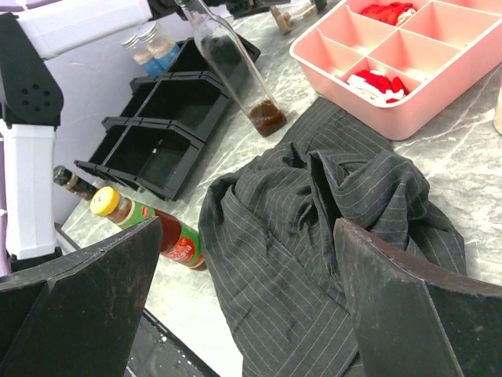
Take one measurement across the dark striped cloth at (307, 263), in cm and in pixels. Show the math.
Actual span ~ 27.3 cm
Edges: (229, 326), (421, 173)
Span in the image = sqrt((421 - 229)**2 + (326 - 173)**2) = 246 px
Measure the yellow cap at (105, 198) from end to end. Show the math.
Actual span ~ 3.3 cm
Edges: (96, 214), (113, 188)
Span in the image = sqrt((113 - 96)**2 + (214 - 188)**2) = 31 px
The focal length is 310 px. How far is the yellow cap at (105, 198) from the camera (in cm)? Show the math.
Distance = focal length * actual span / span in the image = 310 * 3.3 / 31 = 33.0 cm
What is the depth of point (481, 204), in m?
0.333
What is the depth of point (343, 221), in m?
0.137
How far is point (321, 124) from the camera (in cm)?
48.0
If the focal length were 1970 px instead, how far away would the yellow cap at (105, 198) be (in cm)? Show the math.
Distance = focal length * actual span / span in the image = 1970 * 3.3 / 31 = 209.7 cm
